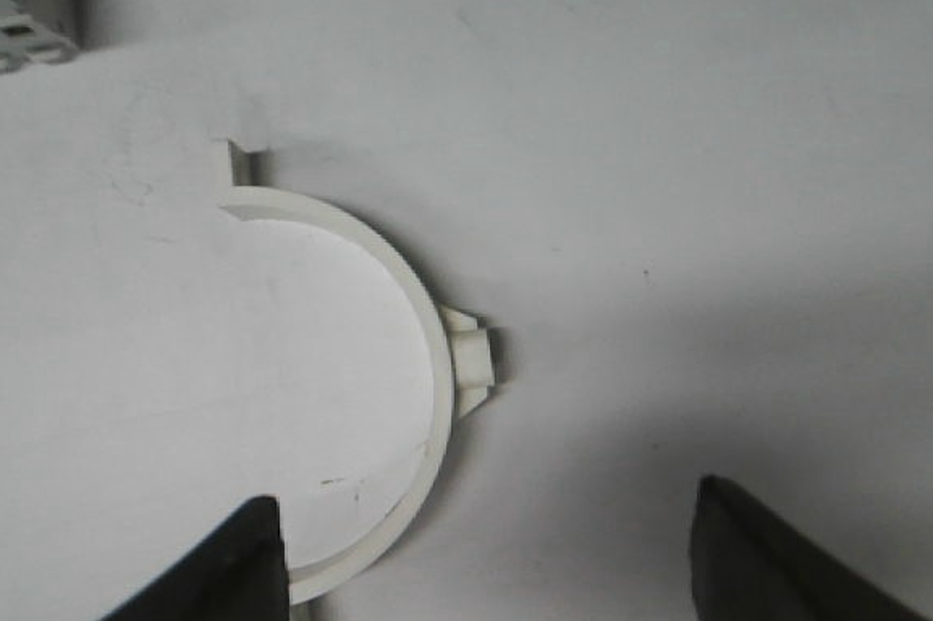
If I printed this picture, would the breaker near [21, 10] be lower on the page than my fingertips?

no

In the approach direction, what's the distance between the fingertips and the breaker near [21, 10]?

approx. 147mm

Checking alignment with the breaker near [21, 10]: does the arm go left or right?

left

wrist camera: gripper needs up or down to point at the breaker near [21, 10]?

up

